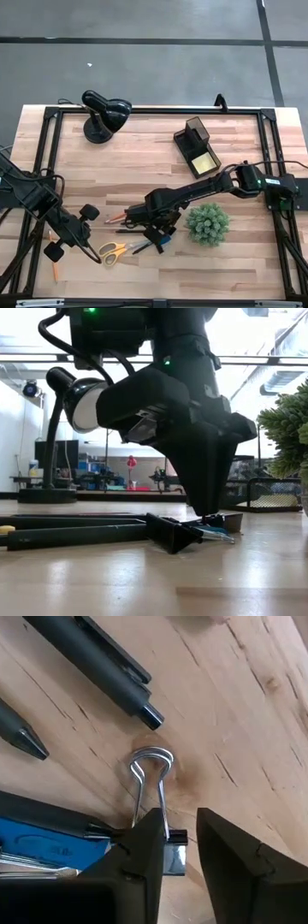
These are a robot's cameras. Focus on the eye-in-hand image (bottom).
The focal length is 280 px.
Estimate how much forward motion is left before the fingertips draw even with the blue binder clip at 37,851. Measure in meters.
0.010 meters

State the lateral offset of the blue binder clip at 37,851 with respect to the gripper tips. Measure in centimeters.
6.5 centimeters left

